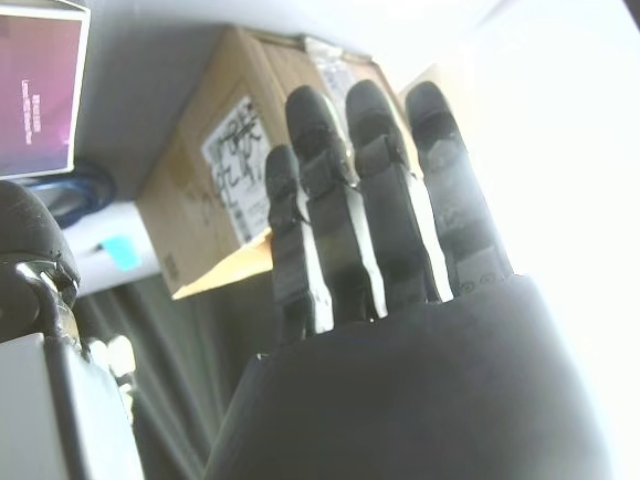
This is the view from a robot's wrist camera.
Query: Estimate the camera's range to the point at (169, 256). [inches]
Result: 16 in
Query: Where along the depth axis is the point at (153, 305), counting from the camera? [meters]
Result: 0.88 m
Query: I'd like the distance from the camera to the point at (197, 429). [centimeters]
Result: 82 cm
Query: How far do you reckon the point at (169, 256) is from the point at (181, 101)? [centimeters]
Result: 18 cm
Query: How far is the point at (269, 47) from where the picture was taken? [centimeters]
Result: 27 cm
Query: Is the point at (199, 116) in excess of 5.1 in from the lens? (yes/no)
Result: yes
